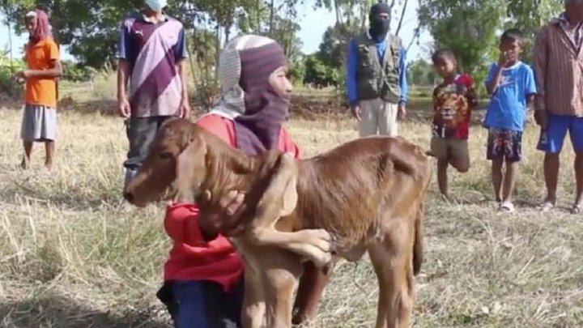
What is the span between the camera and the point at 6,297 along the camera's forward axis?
4.98 meters

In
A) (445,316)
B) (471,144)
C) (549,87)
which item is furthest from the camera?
(471,144)

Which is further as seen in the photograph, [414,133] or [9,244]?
[414,133]

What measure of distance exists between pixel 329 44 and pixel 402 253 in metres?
37.9

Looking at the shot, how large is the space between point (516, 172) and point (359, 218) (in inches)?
200

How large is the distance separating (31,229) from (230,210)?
8.04ft

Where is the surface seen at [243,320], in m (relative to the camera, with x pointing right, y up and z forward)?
(-0.18, -0.58, 3.81)

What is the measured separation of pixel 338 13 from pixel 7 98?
7983 millimetres

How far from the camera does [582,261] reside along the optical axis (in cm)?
579

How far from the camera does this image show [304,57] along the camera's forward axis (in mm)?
42906

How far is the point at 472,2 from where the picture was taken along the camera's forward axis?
25.2 metres

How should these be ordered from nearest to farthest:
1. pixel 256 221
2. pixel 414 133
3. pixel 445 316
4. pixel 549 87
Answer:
pixel 256 221, pixel 445 316, pixel 549 87, pixel 414 133

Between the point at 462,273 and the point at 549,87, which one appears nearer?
the point at 462,273

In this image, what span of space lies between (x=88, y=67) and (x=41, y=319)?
24945 millimetres

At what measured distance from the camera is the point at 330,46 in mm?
41031

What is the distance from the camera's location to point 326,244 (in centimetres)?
354

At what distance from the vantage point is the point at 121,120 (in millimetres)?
16922

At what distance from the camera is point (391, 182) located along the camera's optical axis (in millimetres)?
3730

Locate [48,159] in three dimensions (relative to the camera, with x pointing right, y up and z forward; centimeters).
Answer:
(-228, 4, 954)

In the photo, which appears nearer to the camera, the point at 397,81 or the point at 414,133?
the point at 397,81

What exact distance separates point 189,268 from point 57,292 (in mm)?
1257

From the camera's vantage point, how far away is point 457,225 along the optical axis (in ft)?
23.0

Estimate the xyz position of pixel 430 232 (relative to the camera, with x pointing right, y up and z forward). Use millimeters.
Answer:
(928, -460, 6820)
